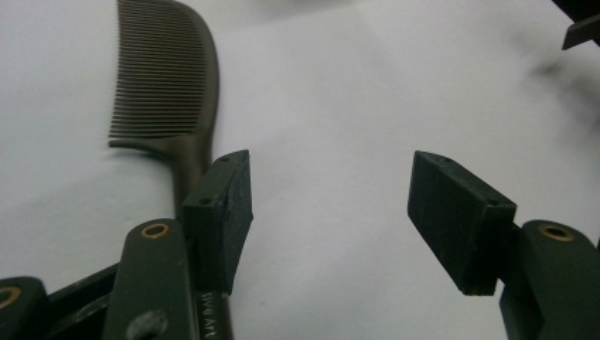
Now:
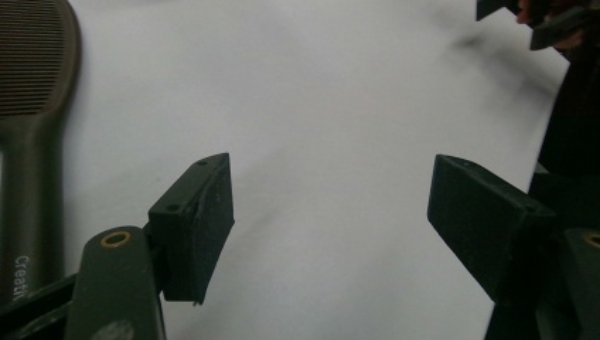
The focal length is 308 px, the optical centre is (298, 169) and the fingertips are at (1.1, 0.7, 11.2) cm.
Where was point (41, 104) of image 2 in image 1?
[195, 123]
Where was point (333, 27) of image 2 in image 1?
[420, 51]
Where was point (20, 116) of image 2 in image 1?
[182, 134]
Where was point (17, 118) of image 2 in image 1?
[180, 136]
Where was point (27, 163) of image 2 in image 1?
[193, 179]
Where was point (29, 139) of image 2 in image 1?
[191, 155]
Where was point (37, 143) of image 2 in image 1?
[196, 159]
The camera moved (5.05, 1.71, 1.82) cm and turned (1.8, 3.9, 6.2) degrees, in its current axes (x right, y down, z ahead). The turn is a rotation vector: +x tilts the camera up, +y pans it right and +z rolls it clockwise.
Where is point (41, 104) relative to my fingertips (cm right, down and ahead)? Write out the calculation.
In image 1: (195, 123)
Lens distortion: small
Corrected for the turn = (195, 123) rotated by (-1.8, -3.9, -6.2) degrees = (168, 145)
Parallax in x = 168 - 41 = 127 px
Pixels from centre = 168 - 298 = -130 px
Depth = (focal length × move right - pixels from centre × move ahead) / parallax = (308 × 5.05 - (-130) × 1.82) / 127 = (1555.4 - (-236.6)) / 127 = 1792 / 127 = 14.1 cm
Right of the camera ≈ -11.9 cm
Down from the camera ≈ -3.1 cm
Offset = (right, down, depth) - fingertips = (-11.9, -3.1, 14.1) - (1.1, 0.7, 11.2) = (-13.0, -3.8, 2.9) cm
Between the fingers? no
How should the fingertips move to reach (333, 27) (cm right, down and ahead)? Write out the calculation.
In image 1: (420, 51)
Lens distortion: small
Corrected for the turn = (420, 51) rotated by (-1.8, -3.9, -6.2) degrees = (383, 54)
Parallax in x = 383 - 333 = 50 px
Pixels from centre = 383 - 298 = 85 px
Depth = (focal length × move right - pixels from centre × move ahead) / parallax = (308 × 5.05 - 85 × 1.82) / 50 = (1555.4 - 154.7) / 50 = 1400.7 / 50 = 28.0 cm
Right of the camera = (x - centre x) × depth / focal length = (333 - 298) × 28.0 / 308 = 3.2 cm
Down from the camera = (y - centre y) × depth / focal length = (27 - 169) × 28.0 / 308 = -12.9 cm
Offset = (right, down, depth) - fingertips = (3.2, -12.9, 28.0) - (1.1, 0.7, 11.2) = (2.1, -13.6, 16.8) cm
Between the fingers? no
